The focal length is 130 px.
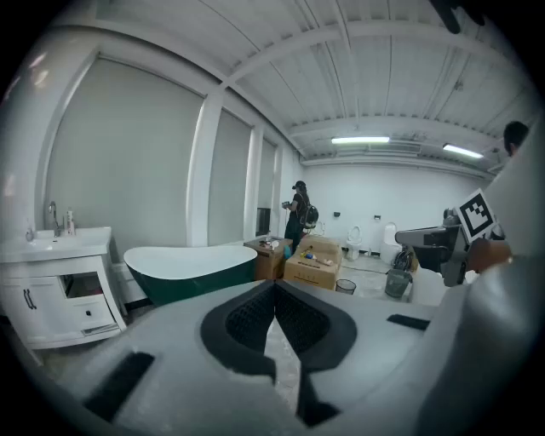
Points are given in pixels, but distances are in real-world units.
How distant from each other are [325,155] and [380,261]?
3394mm

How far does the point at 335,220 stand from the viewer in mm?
3540

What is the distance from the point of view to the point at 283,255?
1705 mm

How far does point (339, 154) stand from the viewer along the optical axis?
317.2 cm

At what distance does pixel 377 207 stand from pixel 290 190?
2464 millimetres

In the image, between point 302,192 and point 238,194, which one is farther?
point 302,192

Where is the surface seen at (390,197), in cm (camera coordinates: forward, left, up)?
(274.4, -319.4, 52.6)

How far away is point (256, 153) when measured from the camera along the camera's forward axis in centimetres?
212.5

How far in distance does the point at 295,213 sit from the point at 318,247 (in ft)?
2.872

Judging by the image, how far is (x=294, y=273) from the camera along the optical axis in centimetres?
138.8

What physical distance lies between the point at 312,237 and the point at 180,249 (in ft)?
5.697

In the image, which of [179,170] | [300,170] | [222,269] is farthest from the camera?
[300,170]

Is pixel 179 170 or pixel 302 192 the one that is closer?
pixel 179 170

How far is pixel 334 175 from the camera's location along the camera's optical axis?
353.0 centimetres

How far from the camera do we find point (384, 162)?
255.2 centimetres

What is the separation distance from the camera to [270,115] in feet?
6.453

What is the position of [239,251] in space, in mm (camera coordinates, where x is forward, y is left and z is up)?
(1659, 440, -460)

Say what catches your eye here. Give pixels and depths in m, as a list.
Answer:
- person (298, 215): 2.348 m
- bathtub (189, 266): 1.192 m
